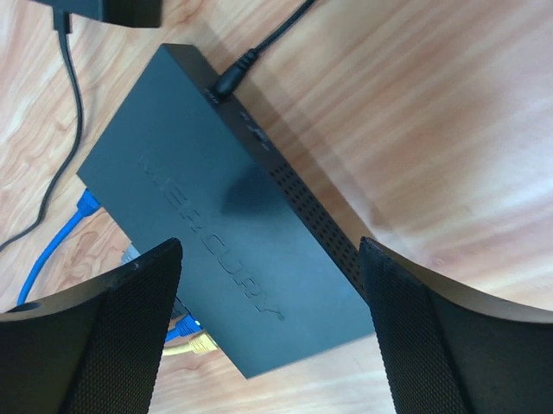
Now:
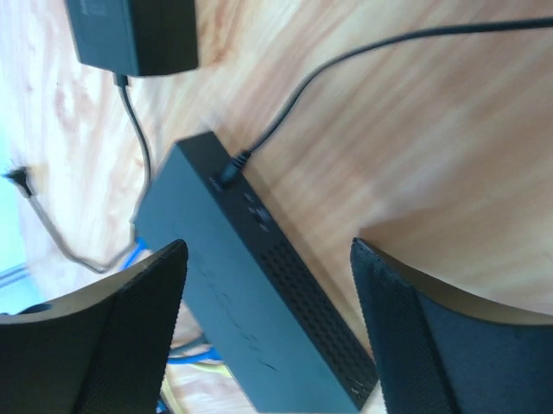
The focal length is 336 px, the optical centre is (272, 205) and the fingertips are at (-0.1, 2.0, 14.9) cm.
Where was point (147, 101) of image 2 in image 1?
[85, 56]
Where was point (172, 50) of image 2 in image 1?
[140, 1]
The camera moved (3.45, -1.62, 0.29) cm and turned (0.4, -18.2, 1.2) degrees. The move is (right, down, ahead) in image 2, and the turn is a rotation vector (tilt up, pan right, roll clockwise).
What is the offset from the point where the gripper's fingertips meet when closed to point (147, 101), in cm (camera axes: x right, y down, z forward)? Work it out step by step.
Same point in image 1: (85, 56)
Lens distortion: small
With the camera's turn undone = (85, 56) rotated by (-0.4, 18.2, -1.2) degrees = (205, 78)
Shift in x = 205 - 147 = 58 px
Pixels from centre = 205 - 272 = -67 px
Depth = (focal length · move right - pixels from centre · move ahead) / shift = (336 · 3.45 - (-67) · 0.29) / 58 = (1159.2 - (-19.43)) / 58 = 1178.63 / 58 = 20.3 cm
Right of the camera = (x - centre x) · depth / focal length = (147 - 272) · 20.3 / 336 = -7.6 cm
Down from the camera = (y - centre y) · depth / focal length = (101 - 205) · 20.3 / 336 = -6.3 cm
From the fingertips = (right, down, depth) - fingertips = (-7.6, -6.3, 20.3) - (-0.1, 2.0, 14.9) = (-7.5, -8.3, 5.4) cm
If I closed now, would that point be between the fingertips? no
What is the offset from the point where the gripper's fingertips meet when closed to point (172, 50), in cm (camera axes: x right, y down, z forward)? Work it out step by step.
Same point in image 1: (140, 1)
Lens distortion: small
With the camera's turn undone = (140, 1) rotated by (-0.4, 18.2, -1.2) degrees = (249, 20)
Shift in x = 249 - 172 = 77 px
Pixels from centre = 249 - 272 = -23 px
Depth = (focal length · move right - pixels from centre · move ahead) / shift = (336 · 3.45 - (-23) · 0.29) / 77 = (1159.2 - (-6.67)) / 77 = 1165.87 / 77 = 15.1 cm
Right of the camera = (x - centre x) · depth / focal length = (172 - 272) · 15.1 / 336 = -4.5 cm
Down from the camera = (y - centre y) · depth / focal length = (50 - 205) · 15.1 / 336 = -7.0 cm
From the fingertips = (right, down, depth) - fingertips = (-4.5, -7.0, 15.1) - (-0.1, 2.0, 14.9) = (-4.4, -9.0, 0.2) cm
If I closed now, would that point be between the fingertips? no
